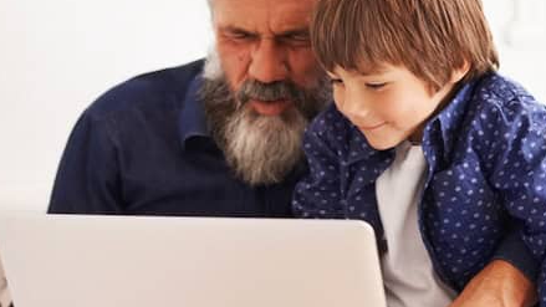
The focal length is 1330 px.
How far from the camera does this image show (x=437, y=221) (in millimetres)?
1640

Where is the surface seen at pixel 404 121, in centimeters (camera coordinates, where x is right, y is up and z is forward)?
(16, 4, 161)

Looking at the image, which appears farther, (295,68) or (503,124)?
(295,68)

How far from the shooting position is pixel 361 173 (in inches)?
67.0

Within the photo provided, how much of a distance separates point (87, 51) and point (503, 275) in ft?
4.01

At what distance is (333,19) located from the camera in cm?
160

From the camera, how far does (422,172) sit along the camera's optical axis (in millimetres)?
1675

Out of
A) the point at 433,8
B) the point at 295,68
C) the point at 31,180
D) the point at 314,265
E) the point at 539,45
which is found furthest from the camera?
the point at 539,45

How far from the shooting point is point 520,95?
64.0 inches

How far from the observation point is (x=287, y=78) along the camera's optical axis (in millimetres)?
1911

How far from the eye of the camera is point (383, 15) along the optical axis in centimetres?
156

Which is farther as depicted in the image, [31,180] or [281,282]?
[31,180]

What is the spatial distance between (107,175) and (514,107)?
669 mm

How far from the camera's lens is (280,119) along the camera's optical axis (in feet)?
6.23

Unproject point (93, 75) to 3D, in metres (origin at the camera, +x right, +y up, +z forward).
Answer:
(-0.35, 0.15, 2.56)

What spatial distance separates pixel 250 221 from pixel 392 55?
0.36 metres

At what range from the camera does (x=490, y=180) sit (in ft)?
5.30

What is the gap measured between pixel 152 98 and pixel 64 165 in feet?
0.56

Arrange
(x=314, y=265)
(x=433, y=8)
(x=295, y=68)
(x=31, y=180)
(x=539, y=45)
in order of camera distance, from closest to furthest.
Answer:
(x=314, y=265) → (x=433, y=8) → (x=295, y=68) → (x=31, y=180) → (x=539, y=45)

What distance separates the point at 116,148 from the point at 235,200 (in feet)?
0.65

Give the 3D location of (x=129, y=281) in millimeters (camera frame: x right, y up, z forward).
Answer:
(-148, -133, 1369)

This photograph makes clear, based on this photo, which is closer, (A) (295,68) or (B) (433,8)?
(B) (433,8)

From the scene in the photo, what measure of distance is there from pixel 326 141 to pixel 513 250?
310 mm
